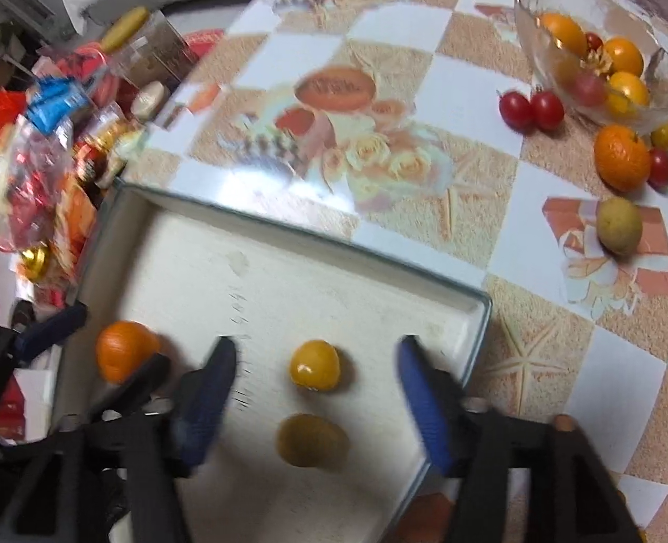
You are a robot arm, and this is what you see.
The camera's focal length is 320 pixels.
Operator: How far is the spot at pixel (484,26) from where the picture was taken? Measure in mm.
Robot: 164 mm.
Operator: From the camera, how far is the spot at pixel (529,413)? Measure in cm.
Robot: 11.8 cm.
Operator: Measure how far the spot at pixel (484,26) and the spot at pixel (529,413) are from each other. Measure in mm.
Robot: 244 mm.
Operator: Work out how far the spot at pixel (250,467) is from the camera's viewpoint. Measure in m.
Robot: 0.138 m.
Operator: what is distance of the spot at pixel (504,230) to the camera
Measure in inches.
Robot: 5.4 in.
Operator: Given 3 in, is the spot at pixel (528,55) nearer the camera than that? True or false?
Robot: False.
